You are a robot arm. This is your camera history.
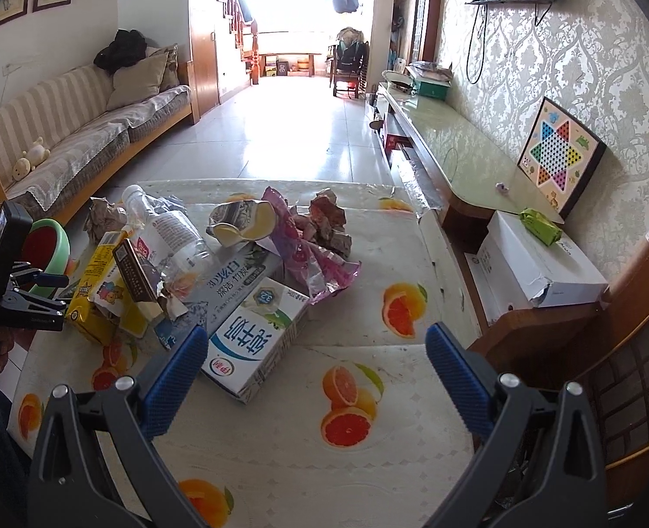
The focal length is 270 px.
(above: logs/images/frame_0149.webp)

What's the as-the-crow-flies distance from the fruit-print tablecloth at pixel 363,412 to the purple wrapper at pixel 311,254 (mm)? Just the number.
163
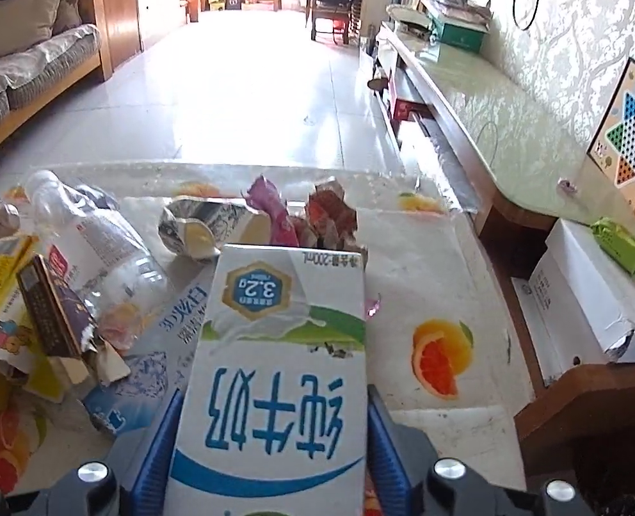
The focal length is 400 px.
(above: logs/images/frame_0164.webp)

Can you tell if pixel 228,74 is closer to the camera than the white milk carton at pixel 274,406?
No.
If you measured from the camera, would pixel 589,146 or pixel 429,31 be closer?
pixel 589,146
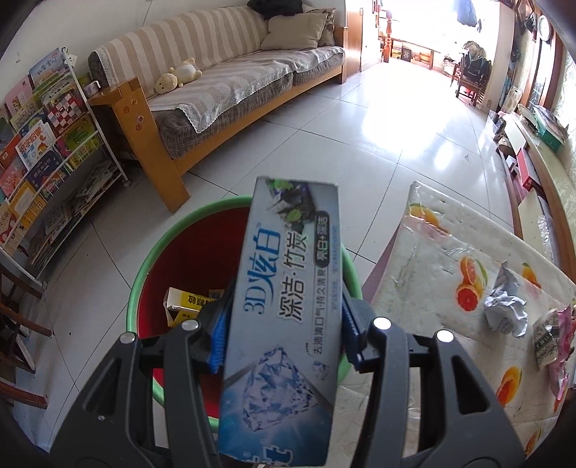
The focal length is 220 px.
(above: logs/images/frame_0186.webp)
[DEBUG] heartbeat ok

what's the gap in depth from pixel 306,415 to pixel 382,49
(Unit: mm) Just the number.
2298
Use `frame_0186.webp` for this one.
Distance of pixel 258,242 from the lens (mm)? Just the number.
99
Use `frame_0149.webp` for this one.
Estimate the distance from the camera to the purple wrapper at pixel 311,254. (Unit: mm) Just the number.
278
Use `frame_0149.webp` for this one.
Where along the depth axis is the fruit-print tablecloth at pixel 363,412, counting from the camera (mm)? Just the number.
201
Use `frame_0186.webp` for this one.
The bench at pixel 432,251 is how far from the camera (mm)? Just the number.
225
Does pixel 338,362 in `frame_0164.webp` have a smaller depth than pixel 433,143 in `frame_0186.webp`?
Yes.
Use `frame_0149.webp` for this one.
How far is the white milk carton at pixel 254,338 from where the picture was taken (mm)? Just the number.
207
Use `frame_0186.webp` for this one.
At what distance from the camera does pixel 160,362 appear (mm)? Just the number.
61
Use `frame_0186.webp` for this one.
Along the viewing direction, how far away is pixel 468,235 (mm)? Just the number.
232
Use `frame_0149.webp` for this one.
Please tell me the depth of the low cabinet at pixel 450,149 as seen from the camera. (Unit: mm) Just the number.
726
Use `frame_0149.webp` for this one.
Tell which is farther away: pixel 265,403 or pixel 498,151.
pixel 498,151
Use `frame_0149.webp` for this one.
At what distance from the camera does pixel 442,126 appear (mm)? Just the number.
901
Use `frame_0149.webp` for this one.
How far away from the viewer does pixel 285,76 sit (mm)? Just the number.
3580
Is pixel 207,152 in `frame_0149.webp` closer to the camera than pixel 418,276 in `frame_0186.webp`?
No.
